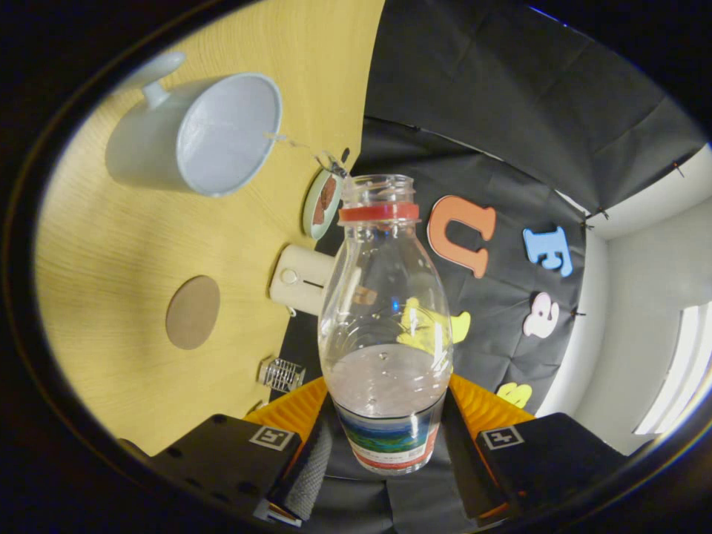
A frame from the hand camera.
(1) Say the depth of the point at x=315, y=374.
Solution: 74.6cm
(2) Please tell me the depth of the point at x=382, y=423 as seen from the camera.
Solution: 8.3cm
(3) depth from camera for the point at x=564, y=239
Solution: 101.6cm
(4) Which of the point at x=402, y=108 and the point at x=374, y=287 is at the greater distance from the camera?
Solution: the point at x=402, y=108
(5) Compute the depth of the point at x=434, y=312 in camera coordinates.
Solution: 8.8cm
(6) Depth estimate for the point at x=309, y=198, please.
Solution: 48.8cm
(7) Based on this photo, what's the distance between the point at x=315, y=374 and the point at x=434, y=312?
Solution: 78.8cm
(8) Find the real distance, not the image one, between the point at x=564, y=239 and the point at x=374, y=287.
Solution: 151.7cm
